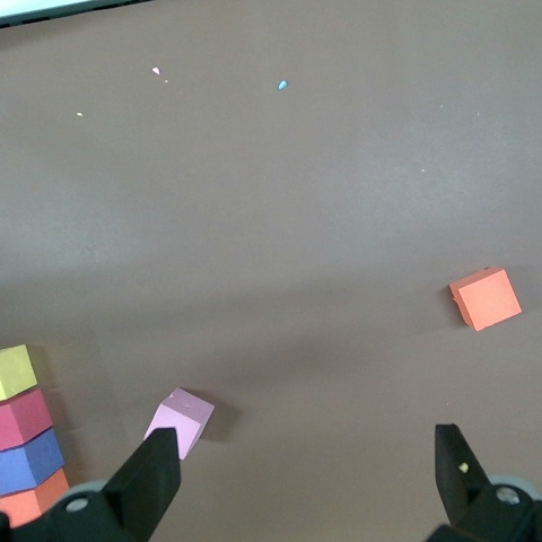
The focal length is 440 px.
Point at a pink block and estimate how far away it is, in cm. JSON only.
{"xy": [182, 411], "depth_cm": 58.7}
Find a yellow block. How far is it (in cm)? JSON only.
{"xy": [3, 373], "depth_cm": 59.8}
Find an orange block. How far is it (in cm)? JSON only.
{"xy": [483, 294], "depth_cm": 54.1}
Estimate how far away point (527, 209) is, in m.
0.584
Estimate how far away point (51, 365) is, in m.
0.649
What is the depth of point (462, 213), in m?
0.591
